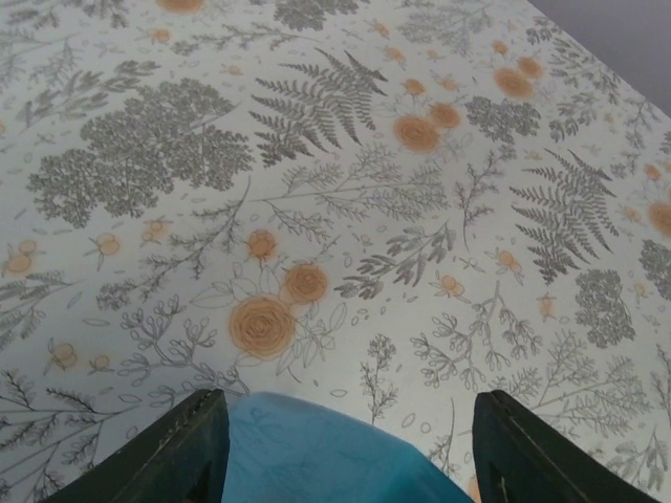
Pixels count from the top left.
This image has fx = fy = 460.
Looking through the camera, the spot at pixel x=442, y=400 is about 0.282 m away.
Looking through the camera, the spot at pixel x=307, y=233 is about 0.315 m away.
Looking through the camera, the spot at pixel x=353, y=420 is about 0.263 m away.
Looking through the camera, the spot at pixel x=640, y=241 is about 0.391 m away.
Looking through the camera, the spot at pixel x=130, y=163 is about 0.307 m away.
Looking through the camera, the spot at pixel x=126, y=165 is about 0.307 m away.
